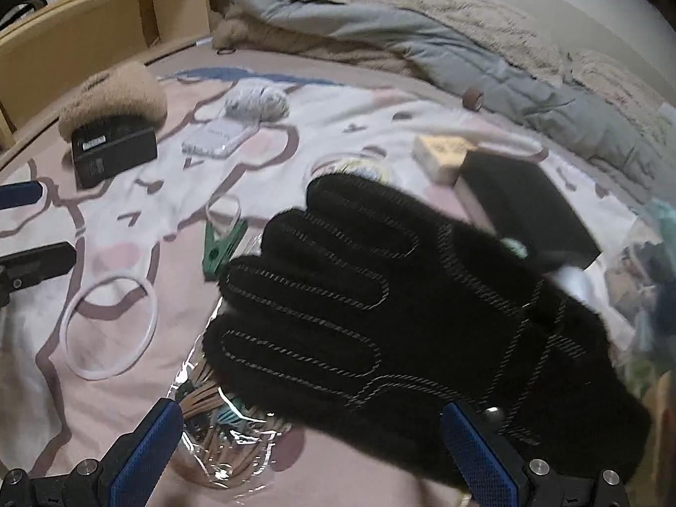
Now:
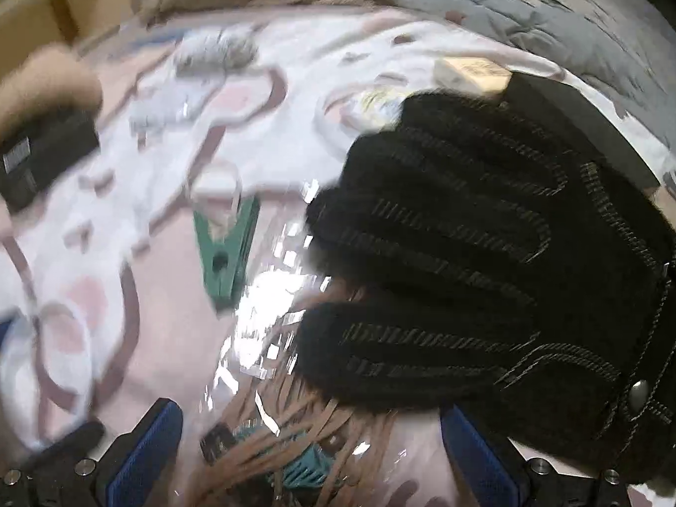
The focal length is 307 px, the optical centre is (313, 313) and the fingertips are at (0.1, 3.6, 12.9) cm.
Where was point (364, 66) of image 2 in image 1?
[358, 137]
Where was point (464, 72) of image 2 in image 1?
[431, 149]
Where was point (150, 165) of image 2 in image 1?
[189, 182]
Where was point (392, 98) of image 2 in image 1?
[362, 167]
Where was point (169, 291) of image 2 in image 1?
[181, 263]
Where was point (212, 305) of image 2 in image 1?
[203, 277]
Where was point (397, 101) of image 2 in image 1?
[365, 169]
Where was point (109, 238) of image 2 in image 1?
[150, 224]
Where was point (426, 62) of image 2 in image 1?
[410, 138]
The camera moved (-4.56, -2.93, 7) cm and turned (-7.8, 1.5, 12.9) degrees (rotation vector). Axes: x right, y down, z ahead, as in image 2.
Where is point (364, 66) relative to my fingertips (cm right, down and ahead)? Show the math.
Match in image 1: (358, 137)
Lens distortion: too large to triangulate
Depth by eye ≈ 17.8 cm
Right of the camera ≈ 3.9 cm
Down from the camera ≈ -19.2 cm
Offset = (right, down, depth) - fingertips = (3.9, -19.2, 17.8) - (0.1, 3.6, 12.9) = (3.8, -22.8, 4.9) cm
Between the fingers? no
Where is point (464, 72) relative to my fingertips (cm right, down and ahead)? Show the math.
Match in image 1: (431, 149)
Lens distortion: too large to triangulate
Depth by eye ≈ 14.9 cm
Right of the camera ≈ 10.9 cm
Down from the camera ≈ -17.4 cm
Offset = (right, down, depth) - fingertips = (10.9, -17.4, 14.9) - (0.1, 3.6, 12.9) = (10.8, -21.0, 2.0) cm
Between the fingers? no
